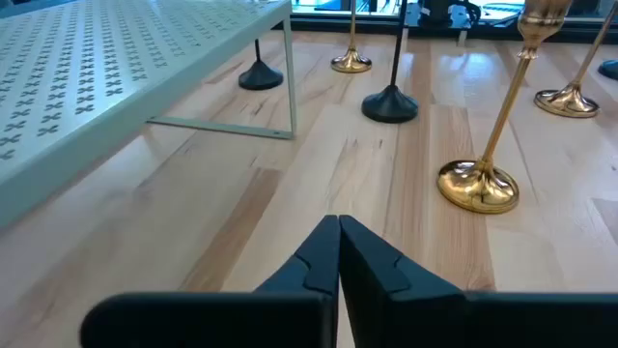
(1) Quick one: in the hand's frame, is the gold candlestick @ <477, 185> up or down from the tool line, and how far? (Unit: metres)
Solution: 0.043 down
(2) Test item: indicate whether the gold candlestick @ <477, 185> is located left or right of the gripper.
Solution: right
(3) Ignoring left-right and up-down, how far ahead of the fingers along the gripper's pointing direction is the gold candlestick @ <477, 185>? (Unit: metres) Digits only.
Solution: 0.154
